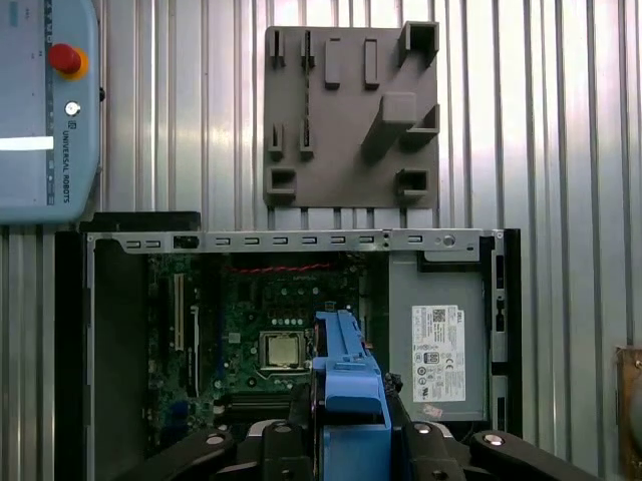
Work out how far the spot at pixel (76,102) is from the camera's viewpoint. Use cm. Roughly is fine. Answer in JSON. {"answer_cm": 43}
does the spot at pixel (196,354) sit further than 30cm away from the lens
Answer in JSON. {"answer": true}
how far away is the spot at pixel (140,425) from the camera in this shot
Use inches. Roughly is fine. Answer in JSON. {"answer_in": 17}
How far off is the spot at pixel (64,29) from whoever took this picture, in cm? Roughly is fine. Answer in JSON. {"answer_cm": 43}
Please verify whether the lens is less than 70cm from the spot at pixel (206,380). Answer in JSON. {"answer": true}
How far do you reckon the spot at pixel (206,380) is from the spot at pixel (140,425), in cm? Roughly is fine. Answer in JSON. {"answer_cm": 10}
